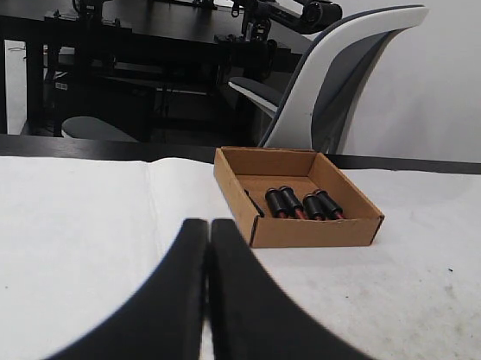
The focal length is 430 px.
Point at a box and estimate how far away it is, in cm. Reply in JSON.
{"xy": [253, 170], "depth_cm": 58.6}
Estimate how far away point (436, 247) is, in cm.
50.5
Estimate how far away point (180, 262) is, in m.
0.089
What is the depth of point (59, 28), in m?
1.192
